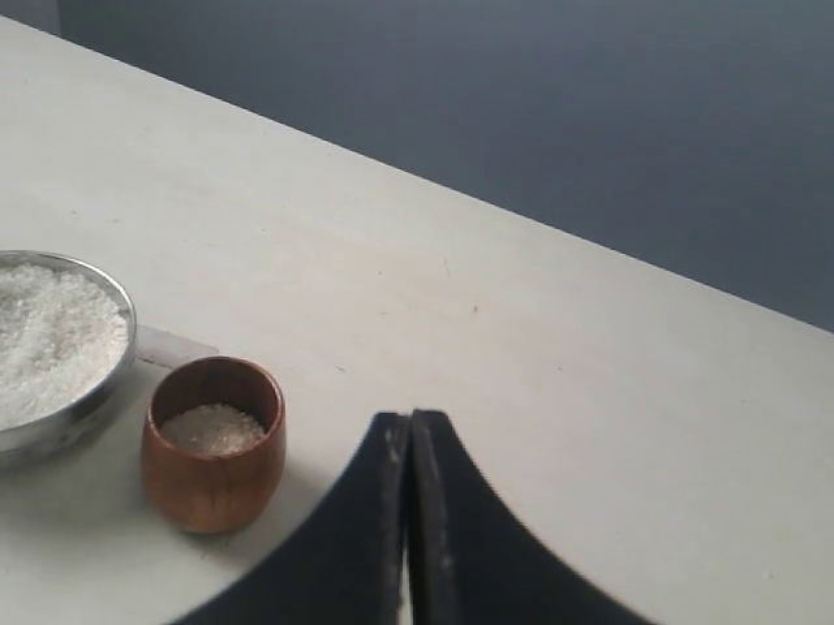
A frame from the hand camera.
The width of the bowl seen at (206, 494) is 7.0 centimeters.
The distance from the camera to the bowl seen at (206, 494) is 31.4 centimeters.
